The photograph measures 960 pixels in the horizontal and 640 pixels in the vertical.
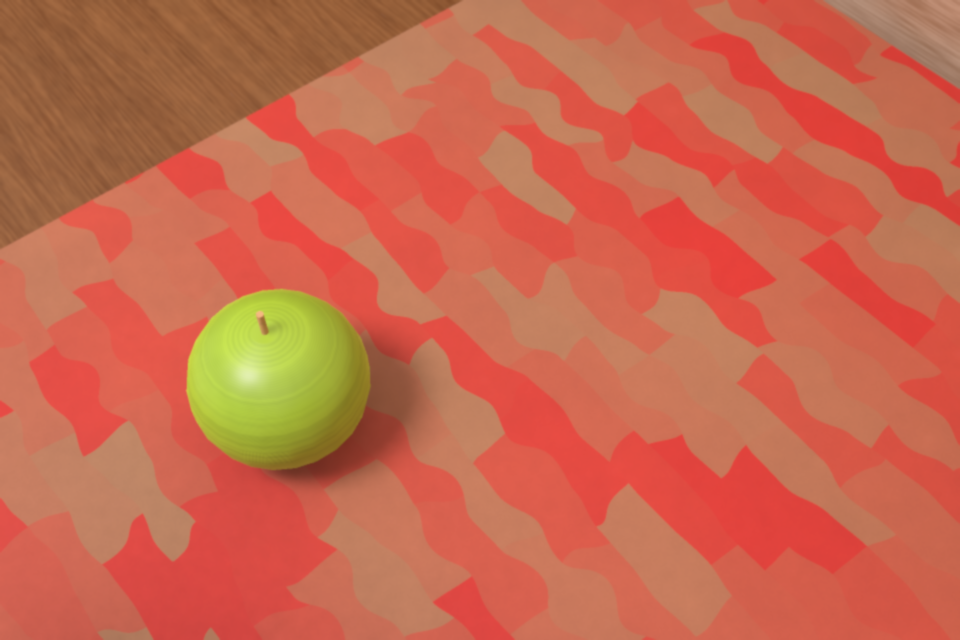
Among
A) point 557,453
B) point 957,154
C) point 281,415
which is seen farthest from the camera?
point 957,154

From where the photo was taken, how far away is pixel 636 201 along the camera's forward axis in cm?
47.6

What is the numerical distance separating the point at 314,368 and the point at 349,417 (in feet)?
0.078

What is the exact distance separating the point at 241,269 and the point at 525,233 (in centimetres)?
11.8

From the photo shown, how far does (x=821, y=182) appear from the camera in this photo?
0.480 meters

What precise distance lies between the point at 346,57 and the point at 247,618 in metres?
1.490

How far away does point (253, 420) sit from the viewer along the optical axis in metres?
0.364

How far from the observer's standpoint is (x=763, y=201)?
18.70 inches

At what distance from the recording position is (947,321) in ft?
1.436

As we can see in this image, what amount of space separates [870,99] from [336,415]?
0.964ft

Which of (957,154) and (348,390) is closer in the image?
(348,390)

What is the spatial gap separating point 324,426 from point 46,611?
0.113 m

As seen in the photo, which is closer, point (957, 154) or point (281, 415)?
point (281, 415)

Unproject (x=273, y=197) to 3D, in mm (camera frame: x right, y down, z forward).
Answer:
(-89, -53, 481)

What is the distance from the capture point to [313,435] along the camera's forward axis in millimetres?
372

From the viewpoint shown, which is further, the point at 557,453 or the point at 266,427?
the point at 557,453

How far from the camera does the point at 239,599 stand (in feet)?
1.239

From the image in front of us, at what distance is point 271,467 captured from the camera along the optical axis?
0.382 meters

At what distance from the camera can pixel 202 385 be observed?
370mm

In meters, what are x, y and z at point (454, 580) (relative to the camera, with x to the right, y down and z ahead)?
(-0.009, 0.088, 0.380)

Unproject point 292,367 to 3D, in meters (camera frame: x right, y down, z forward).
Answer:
(-0.061, 0.015, 0.365)

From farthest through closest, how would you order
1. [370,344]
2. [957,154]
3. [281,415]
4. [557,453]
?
[957,154], [370,344], [557,453], [281,415]

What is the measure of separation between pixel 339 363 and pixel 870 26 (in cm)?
33.8
